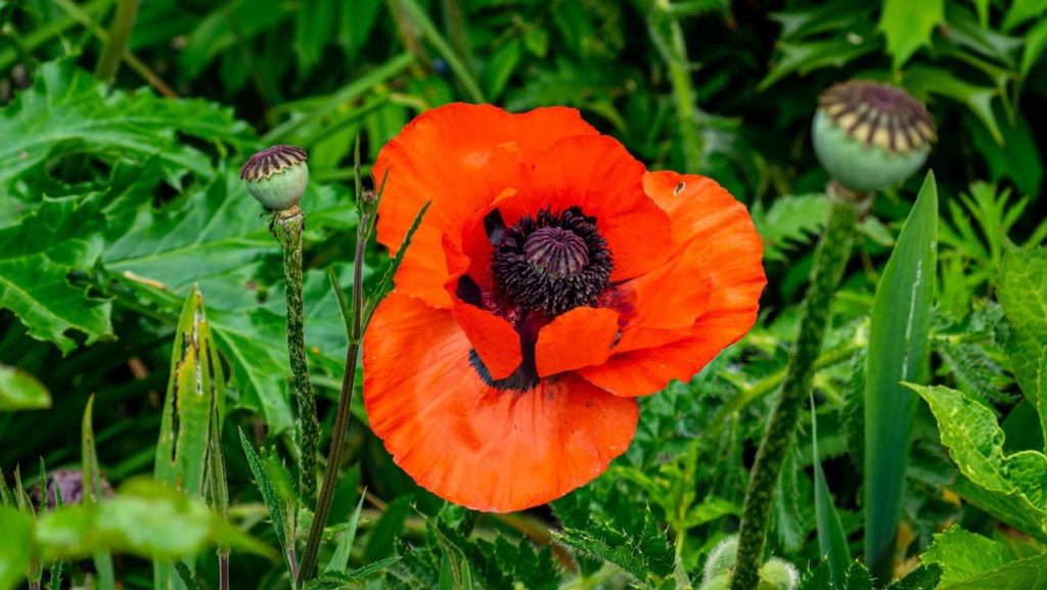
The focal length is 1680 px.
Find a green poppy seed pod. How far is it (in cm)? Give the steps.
Pixel: (871, 134)
Endpoints: (812, 124), (929, 144)
Size in pixels = √((929 - 812)² + (144 - 124)²) = 119 px
Physical size ≈ 2.5 cm
Depth = focal length × physical size / size in pixels = 1680 × 2.5 / 119 = 35.3 cm
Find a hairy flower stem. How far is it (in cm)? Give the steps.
Pixel: (298, 350)
Endpoints: (289, 210), (310, 505)
Size in pixels = √((310 - 289)² + (505 - 210)²) = 296 px
Physical size ≈ 7.5 cm
Depth = focal length × physical size / size in pixels = 1680 × 7.5 / 296 = 42.6 cm
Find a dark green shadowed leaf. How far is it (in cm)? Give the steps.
Pixel: (896, 368)
Endpoints: (873, 573), (929, 173)
Size in pixels = √((929 - 873)² + (573 - 173)²) = 404 px
Physical size ≈ 12.0 cm
Depth = focal length × physical size / size in pixels = 1680 × 12.0 / 404 = 49.9 cm
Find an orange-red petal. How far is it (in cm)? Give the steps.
Pixel: (481, 417)
Endpoints: (365, 365), (604, 469)
Size in pixels = √((604 - 365)² + (469 - 365)²) = 261 px
Physical size ≈ 7.3 cm
Depth = focal length × physical size / size in pixels = 1680 × 7.3 / 261 = 47.0 cm
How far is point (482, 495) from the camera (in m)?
0.46
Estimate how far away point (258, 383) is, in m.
0.60
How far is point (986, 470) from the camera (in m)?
0.47
